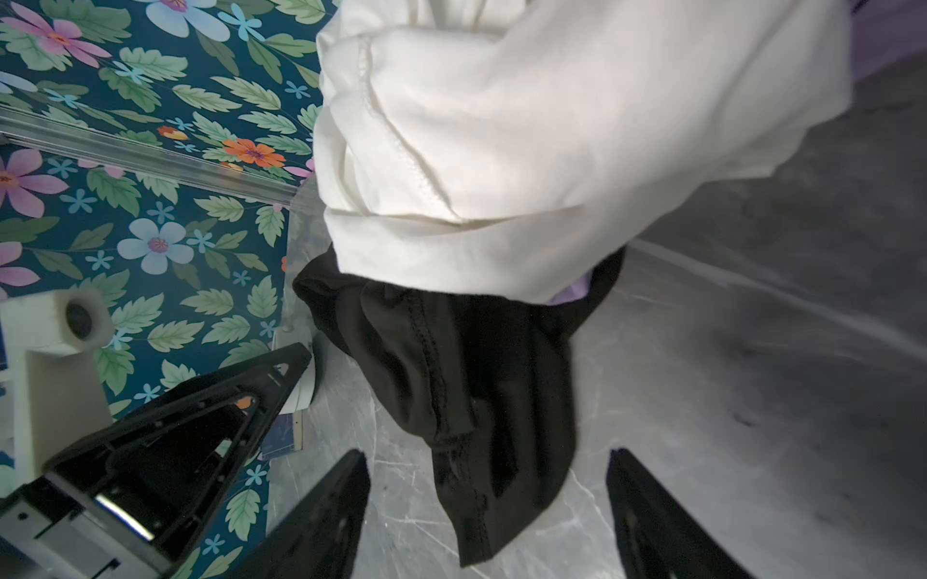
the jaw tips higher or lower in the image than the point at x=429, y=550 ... higher
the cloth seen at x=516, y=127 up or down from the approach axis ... up
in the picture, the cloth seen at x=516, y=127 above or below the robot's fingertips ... above
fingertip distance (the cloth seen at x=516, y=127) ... 9.2 centimetres
